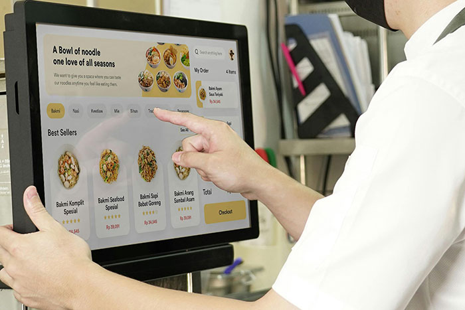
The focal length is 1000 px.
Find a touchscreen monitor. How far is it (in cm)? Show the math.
Location: (127, 135)
Endpoints: (109, 29), (155, 240)
Span in the image = √((155 - 109)² + (240 - 29)²) = 216 px
Actual span ≈ 27.0 cm
Distance = focal length × actual span / span in the image = 1000 × 27.0 / 216 = 125.0 cm
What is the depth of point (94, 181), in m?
1.22
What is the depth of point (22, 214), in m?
1.18
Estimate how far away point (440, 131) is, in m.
1.07
